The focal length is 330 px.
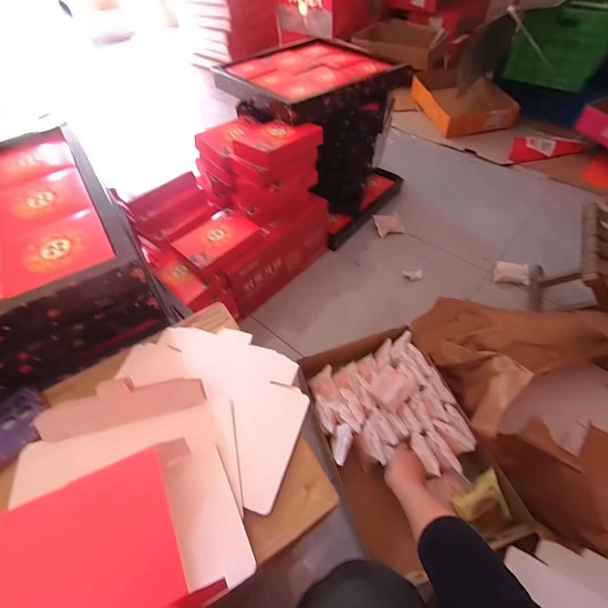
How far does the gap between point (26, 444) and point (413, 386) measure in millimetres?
680

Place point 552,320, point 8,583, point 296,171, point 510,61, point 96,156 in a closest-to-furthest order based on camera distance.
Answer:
point 8,583 < point 552,320 < point 296,171 < point 510,61 < point 96,156

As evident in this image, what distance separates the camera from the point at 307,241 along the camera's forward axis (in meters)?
1.042

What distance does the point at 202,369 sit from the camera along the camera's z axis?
0.414m

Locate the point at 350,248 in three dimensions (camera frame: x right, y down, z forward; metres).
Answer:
(0.162, -0.191, 1.138)

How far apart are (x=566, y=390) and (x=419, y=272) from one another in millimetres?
481

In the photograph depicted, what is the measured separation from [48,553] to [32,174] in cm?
55.1

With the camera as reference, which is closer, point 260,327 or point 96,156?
point 260,327

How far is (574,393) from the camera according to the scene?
72.2 cm

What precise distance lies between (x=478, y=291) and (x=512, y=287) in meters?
0.096

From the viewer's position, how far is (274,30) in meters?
2.237

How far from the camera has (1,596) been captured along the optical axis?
0.239 m

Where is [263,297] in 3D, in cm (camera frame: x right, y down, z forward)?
(-12.4, -2.0, 100.4)

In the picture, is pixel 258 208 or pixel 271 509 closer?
pixel 271 509

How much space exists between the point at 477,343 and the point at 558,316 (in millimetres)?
164

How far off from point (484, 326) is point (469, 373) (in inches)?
6.10

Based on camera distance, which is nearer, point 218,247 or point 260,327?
point 218,247

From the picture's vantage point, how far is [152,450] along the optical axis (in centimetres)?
32.4

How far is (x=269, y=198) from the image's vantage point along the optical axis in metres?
0.854

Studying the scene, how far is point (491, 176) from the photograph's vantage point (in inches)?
56.19

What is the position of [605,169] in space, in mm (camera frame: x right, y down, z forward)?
(1208, -540, 1321)

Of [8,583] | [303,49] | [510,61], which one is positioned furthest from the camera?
[510,61]

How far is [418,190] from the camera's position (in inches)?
62.18
